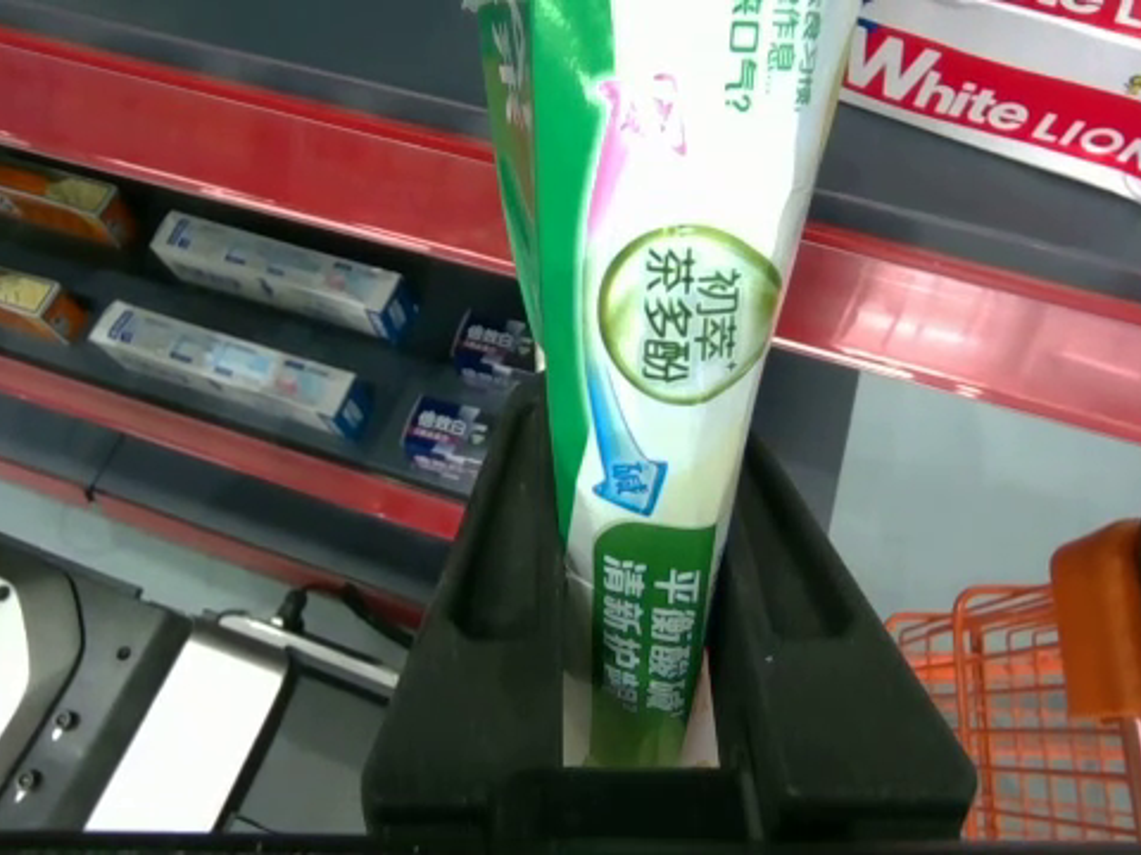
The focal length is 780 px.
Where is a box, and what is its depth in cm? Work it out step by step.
Position in the image: (227, 260)
Edge pixels: (156, 238), (414, 313)
Span in pixels = sqrt((414 - 156)^2 + (313 - 238)^2) = 269 px
Real span ≈ 23.3 cm
Depth = focal length * real span / span in pixels = 780 * 23.3 / 269 = 67.6 cm
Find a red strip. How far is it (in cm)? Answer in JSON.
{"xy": [312, 476], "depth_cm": 66.6}
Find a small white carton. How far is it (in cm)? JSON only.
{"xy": [1092, 86], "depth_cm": 19.8}
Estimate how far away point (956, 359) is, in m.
0.232
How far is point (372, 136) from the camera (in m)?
0.241
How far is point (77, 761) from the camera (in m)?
0.347
